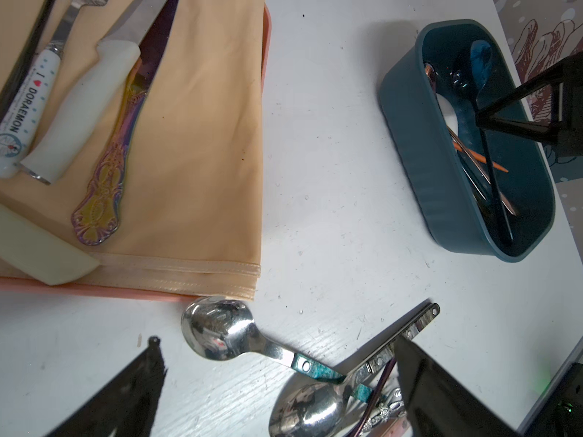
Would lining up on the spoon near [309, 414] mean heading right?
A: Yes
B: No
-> A
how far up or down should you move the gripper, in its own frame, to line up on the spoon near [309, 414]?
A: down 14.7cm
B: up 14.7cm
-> A
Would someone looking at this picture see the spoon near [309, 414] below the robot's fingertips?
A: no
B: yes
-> B
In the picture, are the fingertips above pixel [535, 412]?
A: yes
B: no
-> A
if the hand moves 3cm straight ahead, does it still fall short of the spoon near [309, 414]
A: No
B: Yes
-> B
